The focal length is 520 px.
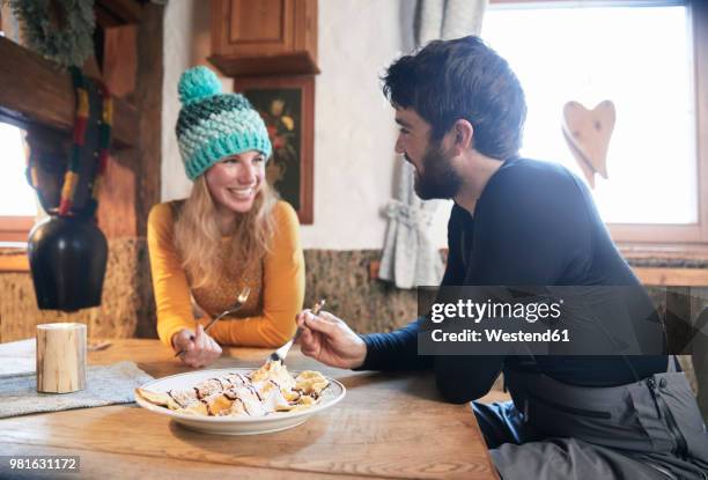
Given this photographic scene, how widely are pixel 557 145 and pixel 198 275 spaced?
162 cm

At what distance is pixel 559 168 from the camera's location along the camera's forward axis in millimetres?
1000

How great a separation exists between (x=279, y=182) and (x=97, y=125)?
75cm

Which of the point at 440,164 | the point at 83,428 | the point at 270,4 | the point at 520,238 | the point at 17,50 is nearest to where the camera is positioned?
the point at 83,428

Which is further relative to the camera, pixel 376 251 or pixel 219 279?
pixel 376 251

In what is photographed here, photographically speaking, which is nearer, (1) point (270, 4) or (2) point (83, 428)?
(2) point (83, 428)

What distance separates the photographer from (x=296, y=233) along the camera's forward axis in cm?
173

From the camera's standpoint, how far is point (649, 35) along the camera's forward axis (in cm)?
226

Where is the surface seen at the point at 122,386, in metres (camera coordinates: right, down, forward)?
(-0.42, 0.27, 0.94)

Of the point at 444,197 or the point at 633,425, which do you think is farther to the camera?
the point at 444,197

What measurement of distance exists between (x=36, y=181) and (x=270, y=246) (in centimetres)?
95

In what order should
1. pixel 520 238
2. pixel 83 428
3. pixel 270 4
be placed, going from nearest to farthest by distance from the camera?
pixel 83 428, pixel 520 238, pixel 270 4

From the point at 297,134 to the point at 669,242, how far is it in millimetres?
1635

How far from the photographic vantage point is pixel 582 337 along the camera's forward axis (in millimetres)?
953

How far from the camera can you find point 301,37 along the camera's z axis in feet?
6.75

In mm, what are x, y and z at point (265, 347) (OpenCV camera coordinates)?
(-245, 298, 1439)

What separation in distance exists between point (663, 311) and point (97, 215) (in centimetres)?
230

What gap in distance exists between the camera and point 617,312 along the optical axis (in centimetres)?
99

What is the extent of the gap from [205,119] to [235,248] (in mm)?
418

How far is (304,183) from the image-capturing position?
7.57 feet

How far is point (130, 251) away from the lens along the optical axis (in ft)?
7.81

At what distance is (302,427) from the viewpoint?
757mm

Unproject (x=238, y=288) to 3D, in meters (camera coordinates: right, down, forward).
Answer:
(-0.38, 0.16, 1.71)
